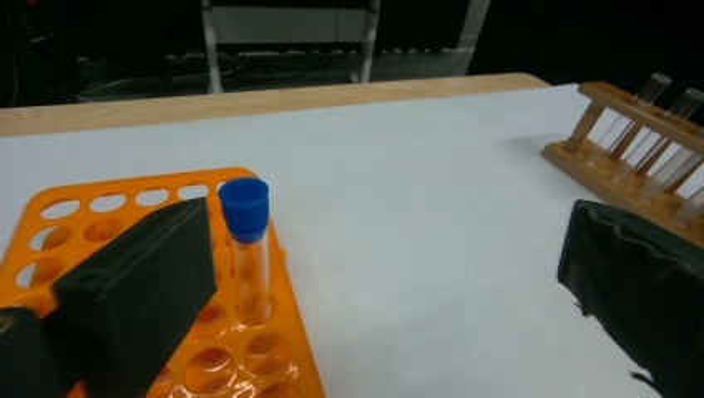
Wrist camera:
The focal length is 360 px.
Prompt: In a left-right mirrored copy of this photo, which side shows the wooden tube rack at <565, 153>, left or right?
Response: left

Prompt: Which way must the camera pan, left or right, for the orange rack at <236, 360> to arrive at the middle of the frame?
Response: left

